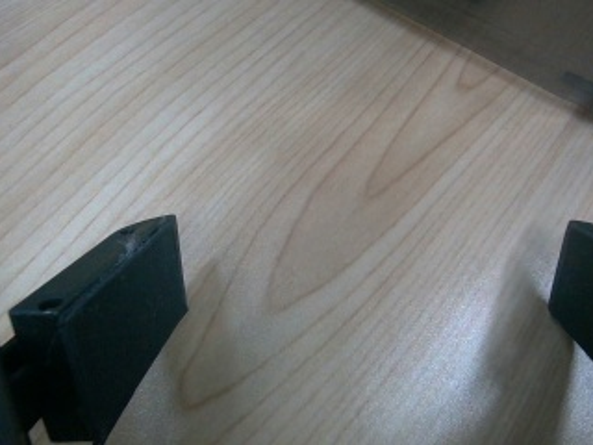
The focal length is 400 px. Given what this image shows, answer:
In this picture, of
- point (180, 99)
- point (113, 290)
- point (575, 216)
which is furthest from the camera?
point (180, 99)

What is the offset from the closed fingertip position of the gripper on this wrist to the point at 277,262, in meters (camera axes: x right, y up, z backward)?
(-0.024, -0.002, 0.010)

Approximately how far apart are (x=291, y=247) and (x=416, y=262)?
32mm

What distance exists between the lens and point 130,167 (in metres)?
0.118

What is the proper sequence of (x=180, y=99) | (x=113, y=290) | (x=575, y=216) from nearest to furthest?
1. (x=113, y=290)
2. (x=575, y=216)
3. (x=180, y=99)

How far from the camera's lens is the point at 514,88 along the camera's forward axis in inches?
4.80

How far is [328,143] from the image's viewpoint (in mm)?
117

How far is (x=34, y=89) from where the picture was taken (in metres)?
0.134

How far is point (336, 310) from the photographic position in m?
0.096

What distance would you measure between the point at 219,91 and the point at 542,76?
10.2 centimetres

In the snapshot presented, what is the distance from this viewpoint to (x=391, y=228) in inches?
4.10

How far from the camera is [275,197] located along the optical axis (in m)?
0.111

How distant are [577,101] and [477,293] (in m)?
0.073

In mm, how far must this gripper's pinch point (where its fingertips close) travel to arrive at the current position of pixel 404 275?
17

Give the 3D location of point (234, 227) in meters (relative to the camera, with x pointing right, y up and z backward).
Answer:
(-0.016, -0.001, -0.108)

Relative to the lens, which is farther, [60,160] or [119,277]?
[60,160]

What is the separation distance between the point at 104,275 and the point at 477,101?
0.367 feet

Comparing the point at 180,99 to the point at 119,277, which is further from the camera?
the point at 180,99

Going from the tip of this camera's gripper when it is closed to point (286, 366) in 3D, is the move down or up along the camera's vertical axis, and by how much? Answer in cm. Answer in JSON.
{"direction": "down", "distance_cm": 2.5}

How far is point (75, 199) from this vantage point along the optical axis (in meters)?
0.115

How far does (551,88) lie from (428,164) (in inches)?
1.98

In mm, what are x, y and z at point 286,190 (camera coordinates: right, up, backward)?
(-3, 9, -111)

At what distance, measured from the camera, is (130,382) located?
7.2cm

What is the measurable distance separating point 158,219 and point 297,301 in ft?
0.121

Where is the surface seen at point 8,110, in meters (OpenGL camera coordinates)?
(-0.088, 0.034, -0.130)

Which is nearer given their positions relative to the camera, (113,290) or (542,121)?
(113,290)

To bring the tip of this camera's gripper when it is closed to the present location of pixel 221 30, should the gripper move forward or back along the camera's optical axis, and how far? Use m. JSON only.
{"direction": "forward", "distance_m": 0.028}
